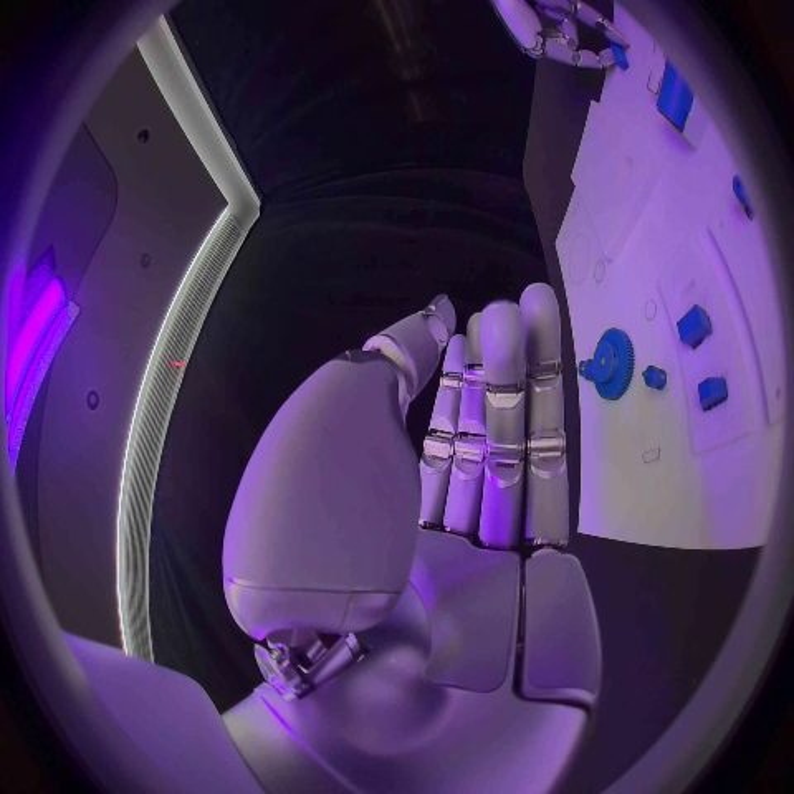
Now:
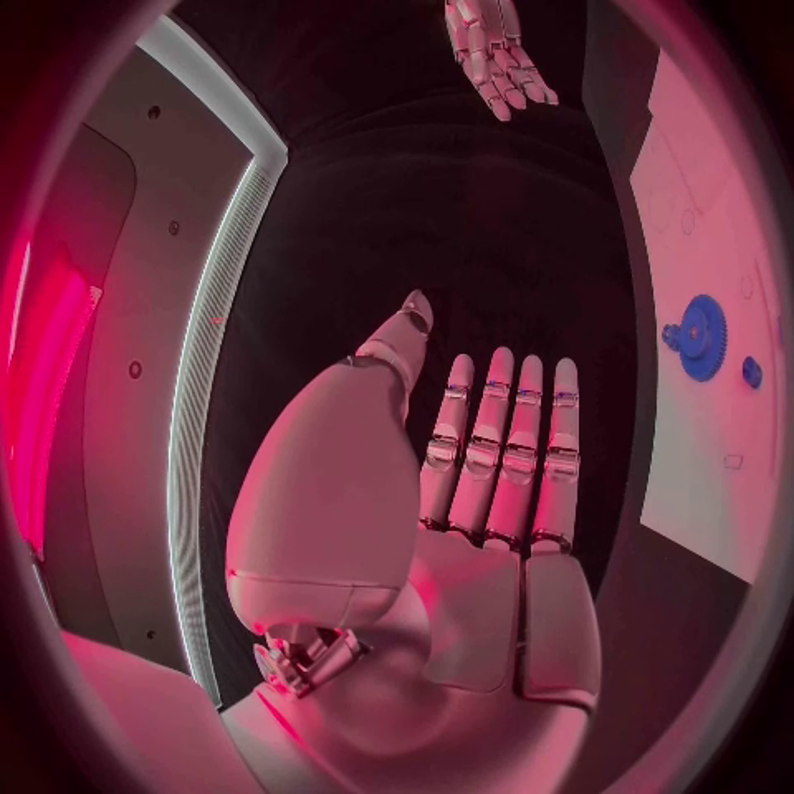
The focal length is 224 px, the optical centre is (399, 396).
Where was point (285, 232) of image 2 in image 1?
[250, 285]
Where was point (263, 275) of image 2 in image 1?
[226, 324]
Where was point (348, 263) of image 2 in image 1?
[308, 322]
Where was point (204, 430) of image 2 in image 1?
[156, 478]
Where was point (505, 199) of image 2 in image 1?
[452, 266]
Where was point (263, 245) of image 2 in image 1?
[228, 295]
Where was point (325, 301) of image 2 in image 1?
[284, 357]
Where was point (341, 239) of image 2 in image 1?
[303, 298]
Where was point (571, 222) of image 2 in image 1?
[511, 284]
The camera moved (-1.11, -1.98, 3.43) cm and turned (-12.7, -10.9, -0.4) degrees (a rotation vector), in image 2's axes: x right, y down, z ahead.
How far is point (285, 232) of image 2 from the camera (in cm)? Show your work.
Match in image 1: (250, 285)
Lens distortion: too large to triangulate
Depth ≈ 100.9 cm
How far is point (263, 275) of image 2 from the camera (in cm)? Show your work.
Match in image 1: (226, 324)
Lens distortion: too large to triangulate
Depth ≈ 102.6 cm
